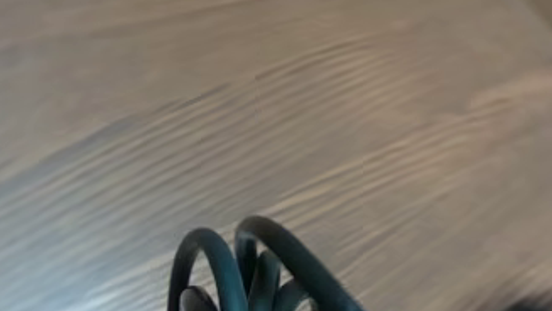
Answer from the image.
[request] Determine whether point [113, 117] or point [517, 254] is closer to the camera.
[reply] Point [113, 117].
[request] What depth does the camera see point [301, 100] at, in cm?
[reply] Approximately 53.2 cm.
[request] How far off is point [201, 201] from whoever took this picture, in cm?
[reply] Approximately 43.5 cm.
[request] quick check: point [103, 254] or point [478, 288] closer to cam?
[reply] Point [103, 254].
